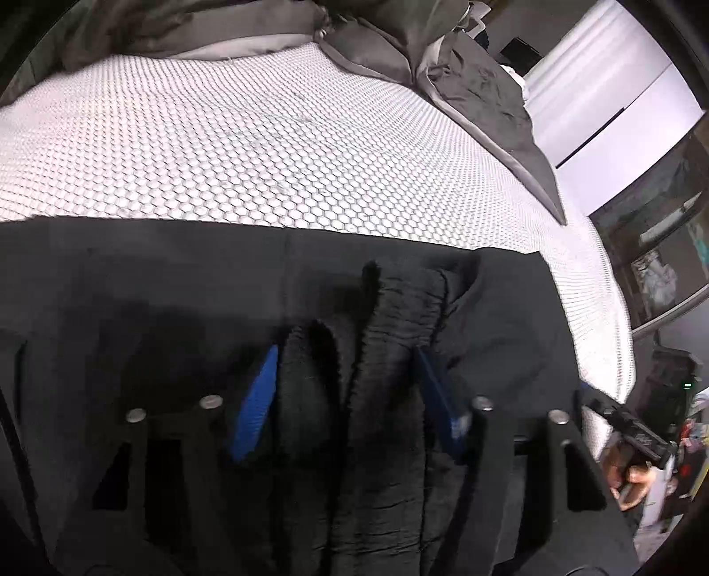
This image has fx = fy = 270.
camera-to-white honeycomb-patterned mattress at (222, 146) distance: 0.196 metres.
the spot at pixel (491, 132) depth from viewpoint: 0.513 metres.
depth order the dark grey blanket at (488, 98) vs the spot at pixel (289, 362) - farther: The dark grey blanket at (488, 98).
